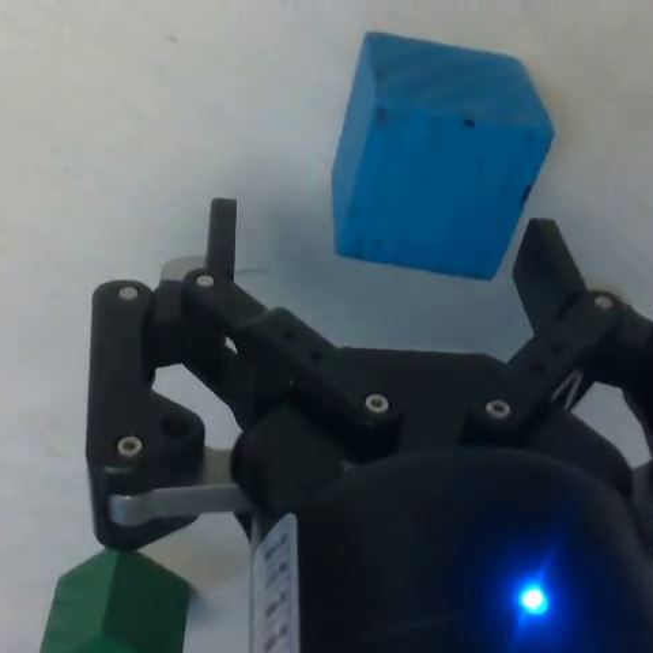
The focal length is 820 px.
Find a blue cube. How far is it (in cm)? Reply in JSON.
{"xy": [438, 153], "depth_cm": 22.0}
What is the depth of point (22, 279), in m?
0.311
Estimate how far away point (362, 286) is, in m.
0.310
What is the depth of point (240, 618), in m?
0.453
